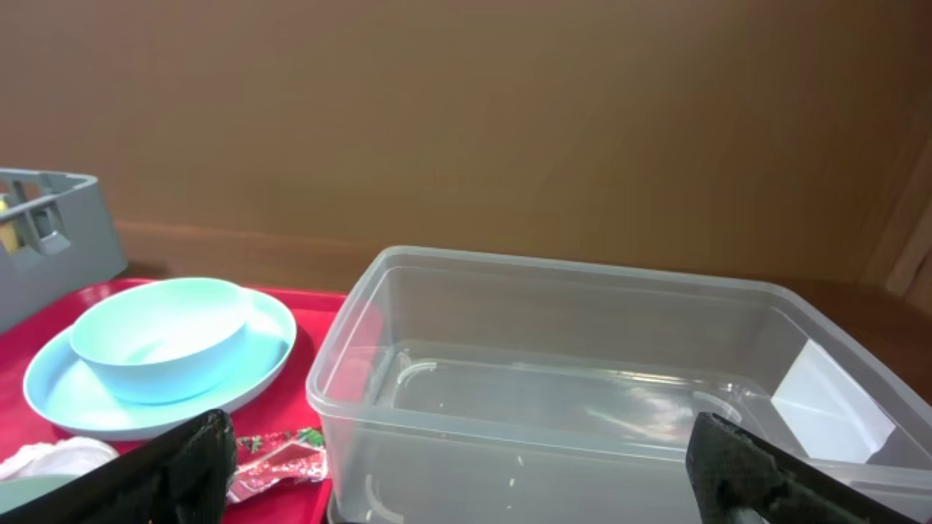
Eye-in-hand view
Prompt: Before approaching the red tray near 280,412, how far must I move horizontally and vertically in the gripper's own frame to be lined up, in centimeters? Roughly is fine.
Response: In the gripper's frame, pointing the fingers straight at the red tray near 280,412 calls for a shift of 13 cm to the left and 17 cm down.

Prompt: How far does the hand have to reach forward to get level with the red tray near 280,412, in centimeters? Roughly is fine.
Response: 19 cm in the pointing direction.

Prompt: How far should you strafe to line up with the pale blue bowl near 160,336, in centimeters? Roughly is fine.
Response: Close to 26 cm to the left.

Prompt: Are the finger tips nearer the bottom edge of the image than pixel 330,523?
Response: No.

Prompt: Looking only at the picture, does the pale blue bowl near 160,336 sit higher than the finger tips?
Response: Yes.

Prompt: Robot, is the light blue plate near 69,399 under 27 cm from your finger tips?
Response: No.

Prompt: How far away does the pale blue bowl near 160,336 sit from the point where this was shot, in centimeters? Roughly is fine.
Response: 40 cm from the camera.

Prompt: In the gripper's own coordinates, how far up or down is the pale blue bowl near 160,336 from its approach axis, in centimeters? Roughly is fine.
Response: For the arm to point straight at the pale blue bowl near 160,336, its up/down shift in the end effector's frame is 16 cm down.

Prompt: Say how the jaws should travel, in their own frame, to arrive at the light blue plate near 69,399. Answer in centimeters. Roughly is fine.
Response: It's 28 cm to the left, 15 cm down and 18 cm forward in the gripper's frame.

